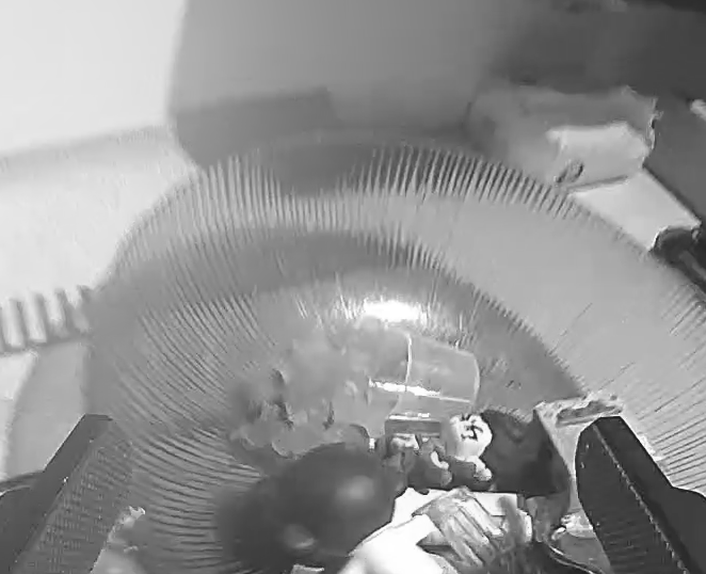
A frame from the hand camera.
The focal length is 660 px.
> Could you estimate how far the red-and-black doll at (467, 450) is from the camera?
Roughly 24.8 centimeters.
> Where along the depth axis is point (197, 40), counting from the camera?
Its depth is about 31.7 centimeters.
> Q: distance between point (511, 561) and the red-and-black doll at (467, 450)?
Best guess: 4.8 centimeters.
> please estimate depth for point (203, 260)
Estimated at 25.6 centimeters.
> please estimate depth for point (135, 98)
It's roughly 32.3 centimeters from the lens.
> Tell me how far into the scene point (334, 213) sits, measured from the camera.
It's about 30.7 centimeters away.
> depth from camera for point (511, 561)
The depth is 22.2 centimeters.
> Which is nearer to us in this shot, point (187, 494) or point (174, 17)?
Point (187, 494) is nearer the lens.
